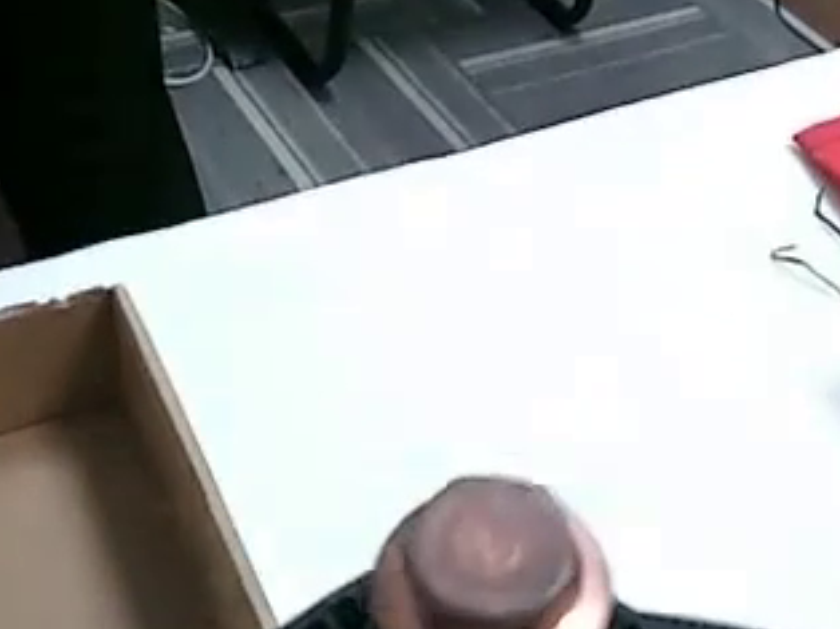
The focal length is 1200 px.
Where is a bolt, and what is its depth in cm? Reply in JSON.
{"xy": [488, 547], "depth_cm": 11.7}
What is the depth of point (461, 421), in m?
0.427
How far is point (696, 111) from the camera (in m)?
0.567
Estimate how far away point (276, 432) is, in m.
0.416
